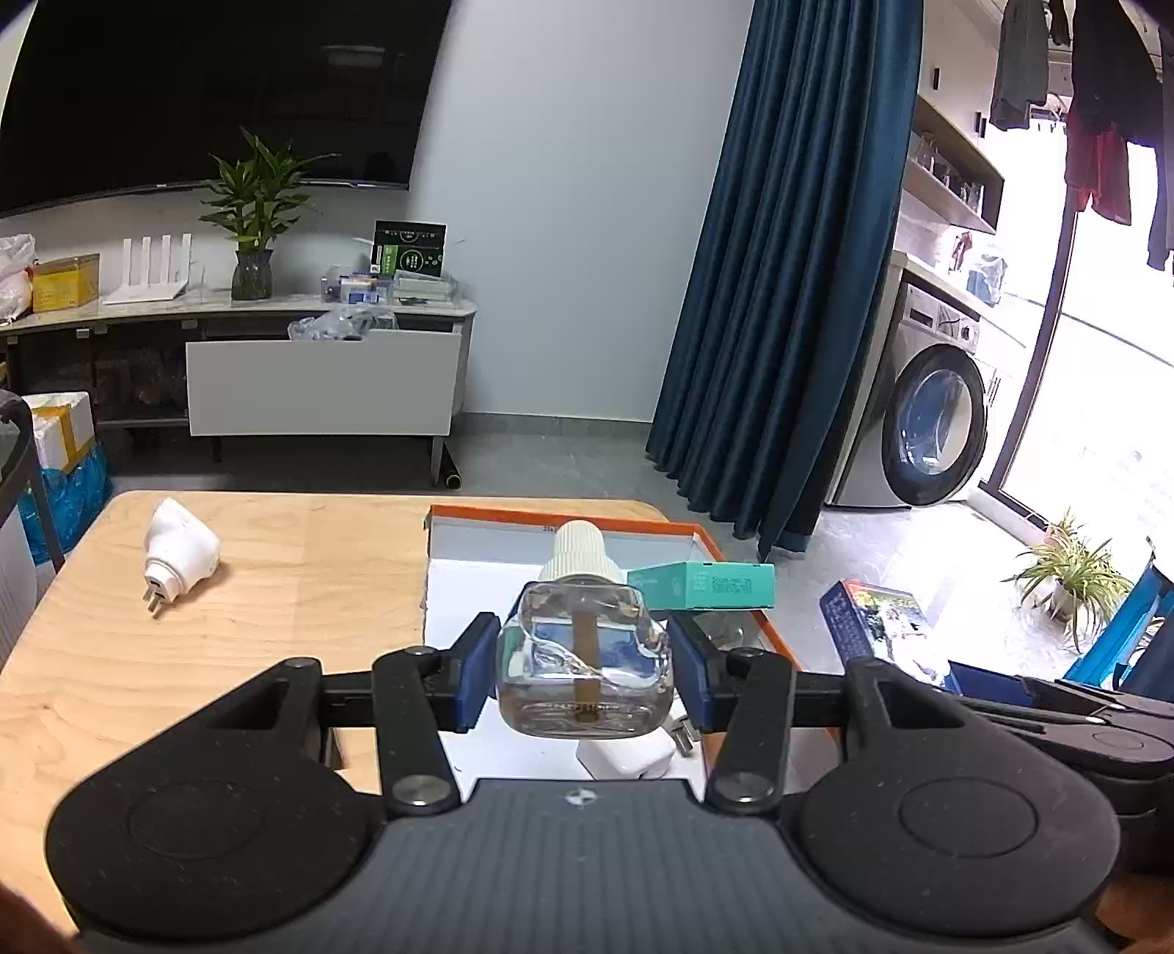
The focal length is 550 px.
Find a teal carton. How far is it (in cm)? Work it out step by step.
Position in the image: (695, 584)
Endpoints: (700, 561), (700, 609)
Span in the image = 609 - 561 = 48 px
True span ~ 3.0 cm
Distance from the camera = focal length * true span / span in the image = 550 * 3.0 / 48 = 34.4 cm
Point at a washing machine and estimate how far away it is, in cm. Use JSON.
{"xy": [915, 448], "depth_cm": 153.2}
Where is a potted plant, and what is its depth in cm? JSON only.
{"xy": [258, 197], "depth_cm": 95.1}
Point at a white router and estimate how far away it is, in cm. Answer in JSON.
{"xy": [169, 286], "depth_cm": 105.5}
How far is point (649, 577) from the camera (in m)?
0.385
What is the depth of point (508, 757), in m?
0.274
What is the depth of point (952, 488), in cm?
124.0
